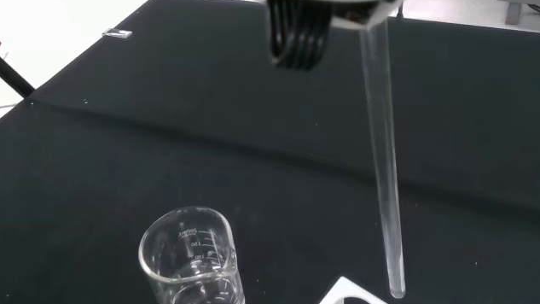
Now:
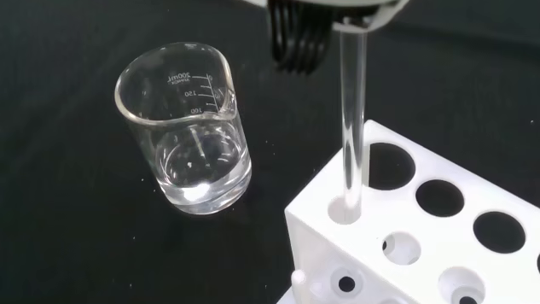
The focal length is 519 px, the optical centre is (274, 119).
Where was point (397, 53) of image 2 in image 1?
[366, 199]
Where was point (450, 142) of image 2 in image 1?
[410, 282]
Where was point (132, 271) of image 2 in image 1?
out of view
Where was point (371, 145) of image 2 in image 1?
[344, 298]
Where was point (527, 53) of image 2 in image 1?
[471, 202]
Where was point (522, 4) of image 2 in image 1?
[466, 157]
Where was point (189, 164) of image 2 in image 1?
out of view
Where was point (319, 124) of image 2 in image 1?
[302, 264]
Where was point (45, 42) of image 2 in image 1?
[64, 185]
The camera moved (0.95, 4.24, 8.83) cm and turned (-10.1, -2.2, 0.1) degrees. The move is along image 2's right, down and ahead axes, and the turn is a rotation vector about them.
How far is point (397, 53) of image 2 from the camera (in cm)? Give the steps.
Same point in image 1: (366, 199)
Lens distortion: small
With the camera's turn undone = (366, 199) rotated by (10.1, 2.2, -0.1) degrees = (386, 107)
Disparity in y = 107 − 53 = 54 px
Pixels from centre = 107 − 119 = -12 px
Depth = (focal length × move down − pixels from centre × move ahead) / disparity = (519 × 4.24 − (-12) × 8.83) / 54 = (2200.56 − (-105.96)) / 54 = 2306.52 / 54 = 42.7 cm
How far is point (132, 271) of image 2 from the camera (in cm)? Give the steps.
Same point in image 1: out of view, so can't triangulate
Estimated depth ≈ 33.4 cm
